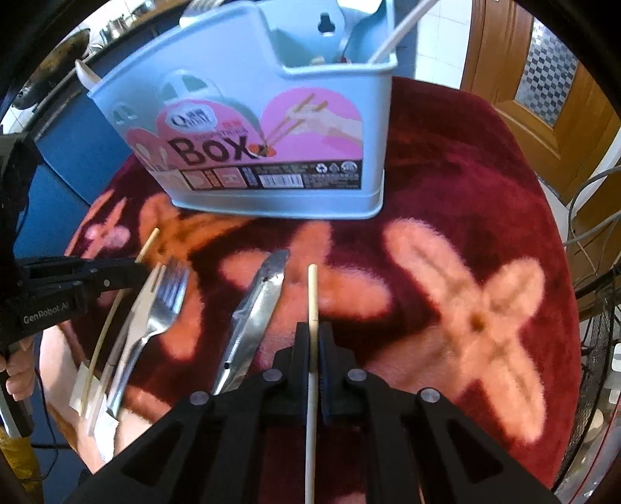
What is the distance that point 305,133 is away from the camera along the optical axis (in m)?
0.102

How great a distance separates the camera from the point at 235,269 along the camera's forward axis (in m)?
0.149

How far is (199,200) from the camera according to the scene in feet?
0.563

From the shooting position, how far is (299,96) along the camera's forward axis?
3.22 inches

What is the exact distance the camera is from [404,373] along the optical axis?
0.357ft

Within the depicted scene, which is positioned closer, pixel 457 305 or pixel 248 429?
pixel 248 429

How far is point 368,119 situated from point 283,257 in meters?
0.095

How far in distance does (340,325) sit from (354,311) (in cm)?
1.1

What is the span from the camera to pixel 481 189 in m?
0.157

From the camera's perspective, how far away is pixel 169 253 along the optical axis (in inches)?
6.41

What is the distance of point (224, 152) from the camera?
0.386 ft

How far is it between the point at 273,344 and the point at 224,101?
0.127 m

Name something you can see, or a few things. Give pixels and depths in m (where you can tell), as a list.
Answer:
- pale chopstick [312,294]: 0.128 m
- white paper sleeve [91,395]
- wooden door [543,69]

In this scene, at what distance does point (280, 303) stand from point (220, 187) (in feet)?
0.296

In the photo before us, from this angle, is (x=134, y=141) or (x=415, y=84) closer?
(x=134, y=141)

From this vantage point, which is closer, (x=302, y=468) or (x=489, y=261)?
(x=302, y=468)

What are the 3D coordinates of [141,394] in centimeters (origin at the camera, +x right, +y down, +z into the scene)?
(-11.8, 8.7, 11.8)

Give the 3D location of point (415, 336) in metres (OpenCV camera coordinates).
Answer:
(0.057, 0.037, 0.118)
